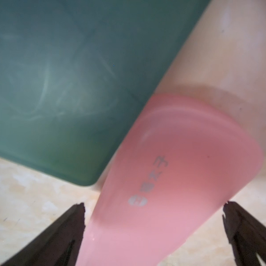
Which of the point at (x=94, y=252) and the point at (x=238, y=109) is at the greater distance from the camera? Answer in JSON. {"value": "point at (x=94, y=252)"}
Are the camera and the point at (x=2, y=185) separated by more than 5 cm? Answer in JSON. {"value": true}
Is the point at (x=110, y=253) more than 20 cm from where the picture was taken? Answer in JSON. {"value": false}
how far behind the point at (x=245, y=238), depth-wise, is the point at (x=60, y=189)? I need it in cm. Answer in JSON. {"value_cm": 4.8}
I'd like the distance from the camera to the point at (x=256, y=15). I need it in cm. Answer in JSON. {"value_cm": 5.4}
